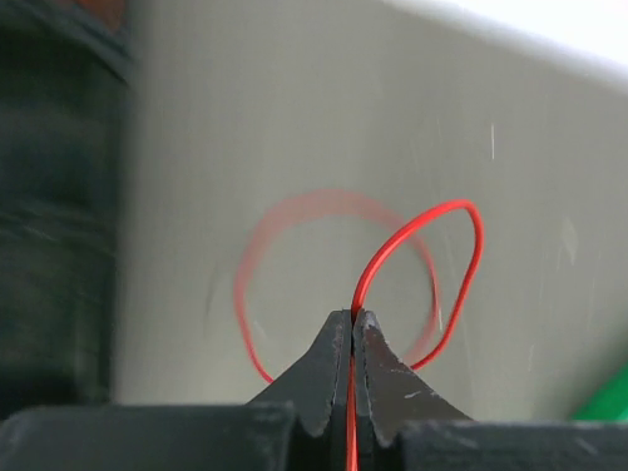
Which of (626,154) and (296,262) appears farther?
(626,154)

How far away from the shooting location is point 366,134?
0.447m

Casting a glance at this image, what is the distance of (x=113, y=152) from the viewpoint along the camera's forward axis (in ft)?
1.250

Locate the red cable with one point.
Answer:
(445, 208)

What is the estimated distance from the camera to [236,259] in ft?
1.315

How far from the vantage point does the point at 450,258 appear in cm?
46.1

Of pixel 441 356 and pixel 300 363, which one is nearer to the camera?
pixel 300 363

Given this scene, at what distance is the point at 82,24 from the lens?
0.334m

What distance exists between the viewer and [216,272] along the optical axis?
395 millimetres

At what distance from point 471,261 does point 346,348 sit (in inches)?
15.26

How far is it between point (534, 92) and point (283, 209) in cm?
30.8

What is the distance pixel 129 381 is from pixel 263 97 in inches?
9.85

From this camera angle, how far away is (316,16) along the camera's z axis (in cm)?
44.5

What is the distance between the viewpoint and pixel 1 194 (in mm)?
356

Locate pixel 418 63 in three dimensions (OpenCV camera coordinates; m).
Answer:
(0.100, -0.165, 0.472)

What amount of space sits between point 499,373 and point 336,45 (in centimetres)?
34.8

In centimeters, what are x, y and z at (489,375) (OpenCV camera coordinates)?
(17.2, 13.7, 46.2)

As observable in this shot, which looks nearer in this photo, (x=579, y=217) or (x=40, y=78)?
(x=40, y=78)
